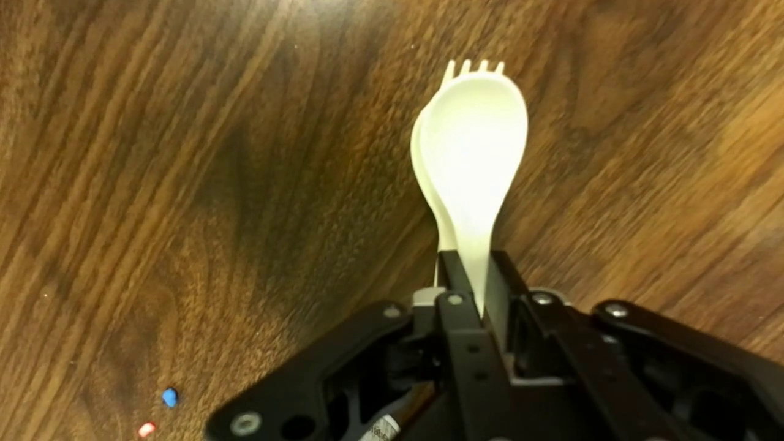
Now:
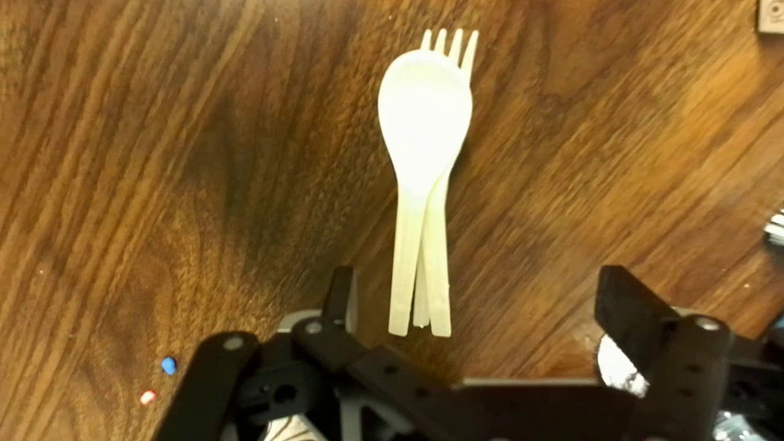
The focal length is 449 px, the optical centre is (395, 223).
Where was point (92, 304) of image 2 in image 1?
[95, 330]
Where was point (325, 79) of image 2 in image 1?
[343, 107]
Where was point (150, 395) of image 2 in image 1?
[149, 428]
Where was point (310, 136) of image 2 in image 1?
[326, 165]
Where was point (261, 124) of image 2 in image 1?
[276, 151]
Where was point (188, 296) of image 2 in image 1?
[194, 326]
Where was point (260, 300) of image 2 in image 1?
[267, 332]
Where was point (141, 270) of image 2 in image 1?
[147, 297]
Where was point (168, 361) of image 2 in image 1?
[169, 392]
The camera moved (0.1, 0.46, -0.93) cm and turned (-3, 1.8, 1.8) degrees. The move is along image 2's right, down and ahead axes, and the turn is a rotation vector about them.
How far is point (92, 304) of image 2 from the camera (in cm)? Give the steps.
In image 1: (95, 330)
Lens distortion: small
With the camera's turn undone = (95, 330) rotated by (3, -1.8, -1.8) degrees = (81, 317)
Disparity in y = 317 - 304 = 13 px
Pixels from centre = 317 - 223 = 94 px
Depth = (focal length * move down - pixels from centre * move ahead) / disparity = (449 * 0.46 - 94 * (-0.93)) / 13 = (206.54 - (-87.42)) / 13 = 293.96 / 13 = 22.6 cm
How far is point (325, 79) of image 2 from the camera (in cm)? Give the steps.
In image 1: (343, 107)
Lens distortion: small
With the camera's turn undone = (343, 107) rotated by (3, -1.8, -1.8) degrees = (324, 83)
Disparity in y = 83 - 79 = 4 px, too small to triangulate
Estimated depth: about 18.7 cm
